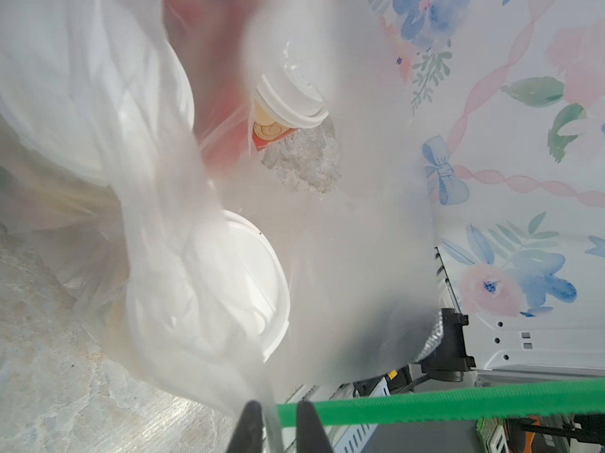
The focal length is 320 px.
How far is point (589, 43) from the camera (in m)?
0.496
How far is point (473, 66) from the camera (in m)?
0.603
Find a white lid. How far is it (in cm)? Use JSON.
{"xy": [289, 97], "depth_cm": 23.7}
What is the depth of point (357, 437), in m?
0.448
